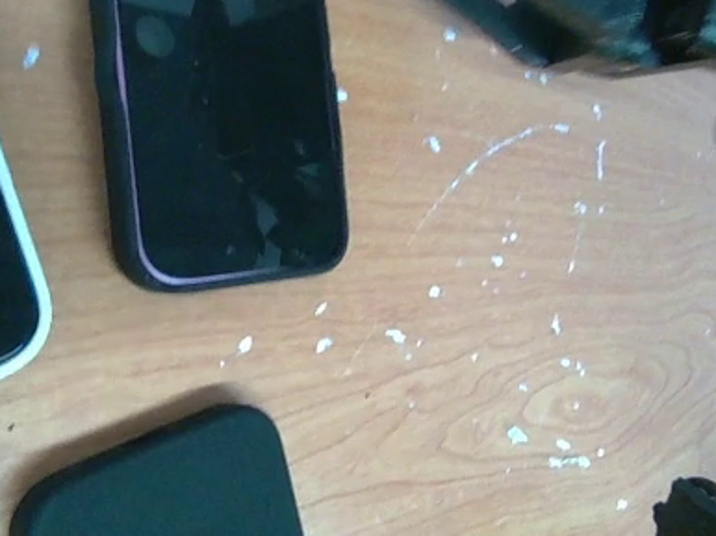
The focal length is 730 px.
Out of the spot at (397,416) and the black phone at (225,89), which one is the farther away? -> the spot at (397,416)
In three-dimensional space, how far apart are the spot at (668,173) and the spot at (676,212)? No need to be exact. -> 2 cm
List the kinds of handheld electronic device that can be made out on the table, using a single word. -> Phones
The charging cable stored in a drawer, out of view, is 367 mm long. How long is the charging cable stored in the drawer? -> The charging cable is 367 mm long.
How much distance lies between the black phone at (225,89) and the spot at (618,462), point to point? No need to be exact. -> 27 cm
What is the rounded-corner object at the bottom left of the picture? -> It is a plain dark object with a smooth, matte-looking surface, possibly a phone or its case.
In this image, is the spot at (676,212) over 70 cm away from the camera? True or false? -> false
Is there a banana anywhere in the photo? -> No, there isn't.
